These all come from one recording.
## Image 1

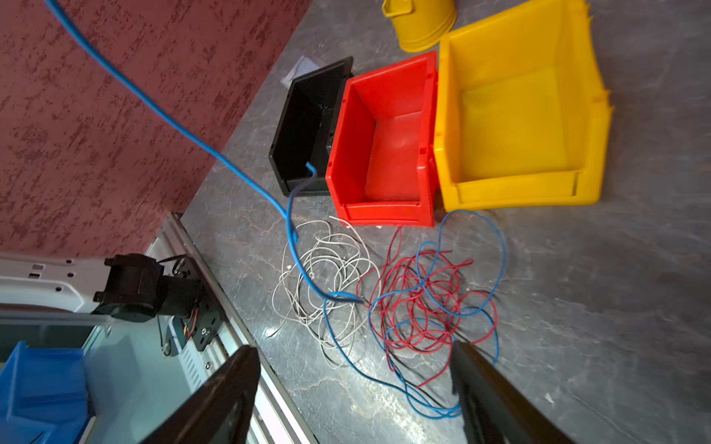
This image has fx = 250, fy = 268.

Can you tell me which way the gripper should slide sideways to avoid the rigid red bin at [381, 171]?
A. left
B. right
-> A.
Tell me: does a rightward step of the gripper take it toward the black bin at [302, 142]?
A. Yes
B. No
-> B.
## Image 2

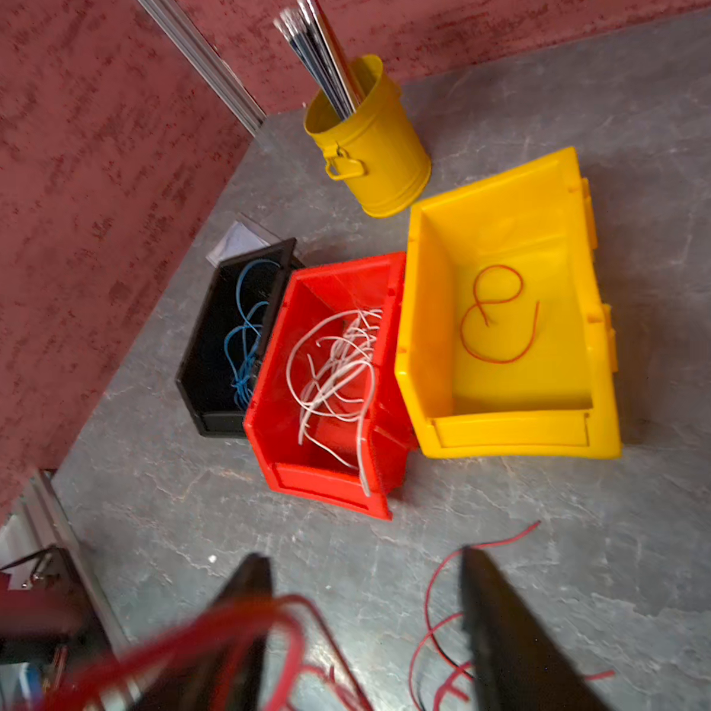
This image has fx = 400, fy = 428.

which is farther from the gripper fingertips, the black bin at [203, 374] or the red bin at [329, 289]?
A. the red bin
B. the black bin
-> B.
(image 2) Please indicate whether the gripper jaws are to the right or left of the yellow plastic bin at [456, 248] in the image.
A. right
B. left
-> B.
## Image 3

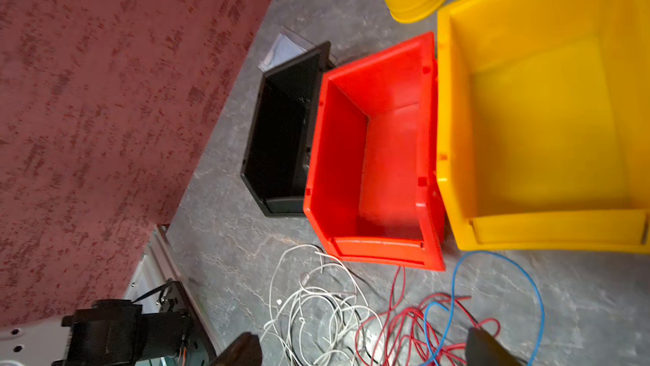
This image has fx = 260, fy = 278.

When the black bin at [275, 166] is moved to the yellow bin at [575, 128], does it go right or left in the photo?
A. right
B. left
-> A.
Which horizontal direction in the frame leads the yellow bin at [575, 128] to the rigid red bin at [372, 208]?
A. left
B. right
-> A.
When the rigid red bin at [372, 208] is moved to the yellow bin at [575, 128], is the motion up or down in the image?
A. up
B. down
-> A.
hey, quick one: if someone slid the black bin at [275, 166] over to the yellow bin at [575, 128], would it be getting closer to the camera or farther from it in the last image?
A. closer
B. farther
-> A.
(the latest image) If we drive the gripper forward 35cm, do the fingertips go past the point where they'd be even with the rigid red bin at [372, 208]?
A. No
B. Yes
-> B.
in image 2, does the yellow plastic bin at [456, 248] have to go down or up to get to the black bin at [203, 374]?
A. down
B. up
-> A.
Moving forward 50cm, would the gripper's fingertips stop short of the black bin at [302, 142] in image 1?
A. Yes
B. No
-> B.
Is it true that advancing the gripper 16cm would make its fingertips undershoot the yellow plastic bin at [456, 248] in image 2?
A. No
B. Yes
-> B.
